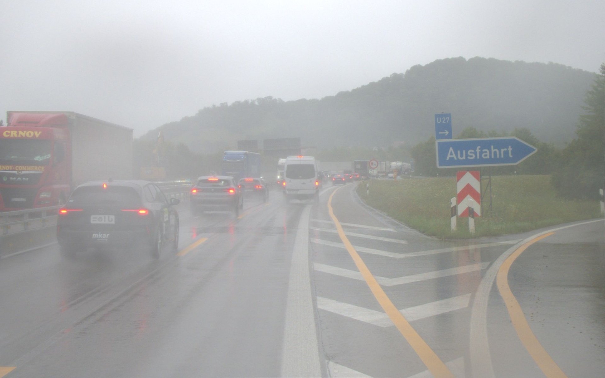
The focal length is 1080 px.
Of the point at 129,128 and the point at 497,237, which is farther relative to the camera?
the point at 497,237

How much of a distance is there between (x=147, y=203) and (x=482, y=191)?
509 inches

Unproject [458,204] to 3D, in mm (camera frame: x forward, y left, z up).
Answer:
(28539, -4186, -505)

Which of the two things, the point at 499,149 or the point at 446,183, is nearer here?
the point at 446,183

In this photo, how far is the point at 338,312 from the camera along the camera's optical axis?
28.7 m

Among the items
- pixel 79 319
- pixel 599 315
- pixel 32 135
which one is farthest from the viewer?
pixel 32 135

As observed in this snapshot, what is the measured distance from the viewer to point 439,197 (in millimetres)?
28581

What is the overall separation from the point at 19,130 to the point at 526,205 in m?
20.9

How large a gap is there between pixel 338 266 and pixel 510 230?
183 inches

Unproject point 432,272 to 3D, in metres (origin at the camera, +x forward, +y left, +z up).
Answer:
(28.59, -3.49, -2.30)

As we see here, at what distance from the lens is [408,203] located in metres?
28.7

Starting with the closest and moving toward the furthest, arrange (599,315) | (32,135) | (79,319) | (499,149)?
(79,319), (599,315), (499,149), (32,135)

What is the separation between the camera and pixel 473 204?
28.5m

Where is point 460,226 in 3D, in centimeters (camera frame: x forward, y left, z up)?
(2852, -424, -108)

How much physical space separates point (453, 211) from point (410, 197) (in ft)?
3.90

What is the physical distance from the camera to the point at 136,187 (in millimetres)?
17741

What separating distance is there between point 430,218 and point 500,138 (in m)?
9.06

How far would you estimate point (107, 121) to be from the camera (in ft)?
58.1

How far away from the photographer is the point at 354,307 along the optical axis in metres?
28.6

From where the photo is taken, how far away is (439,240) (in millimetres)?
28583

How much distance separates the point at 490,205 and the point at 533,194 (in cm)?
117

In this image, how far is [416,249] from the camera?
28640 mm
